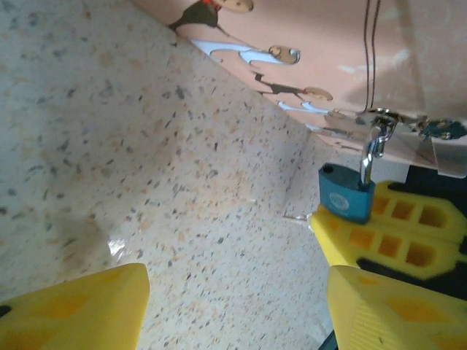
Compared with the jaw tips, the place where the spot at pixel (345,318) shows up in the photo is lower.
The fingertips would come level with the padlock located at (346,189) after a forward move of 39mm.
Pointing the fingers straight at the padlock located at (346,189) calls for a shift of 46mm right and 12mm up.
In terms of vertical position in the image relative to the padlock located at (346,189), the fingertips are further down.
